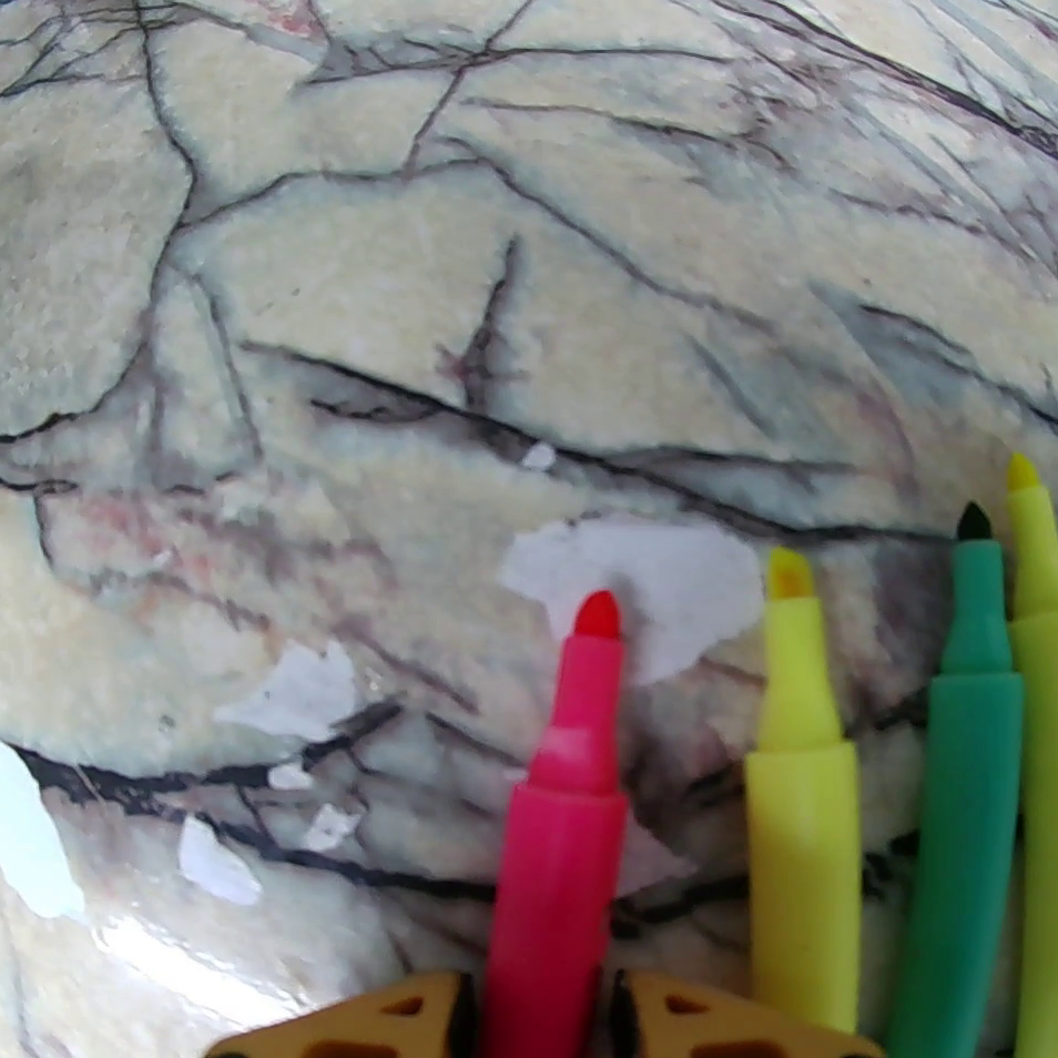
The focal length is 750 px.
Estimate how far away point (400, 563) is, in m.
0.104
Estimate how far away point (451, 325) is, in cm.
11.1
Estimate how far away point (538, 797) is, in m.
0.086
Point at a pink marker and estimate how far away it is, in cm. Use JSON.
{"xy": [568, 810], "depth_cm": 8.5}
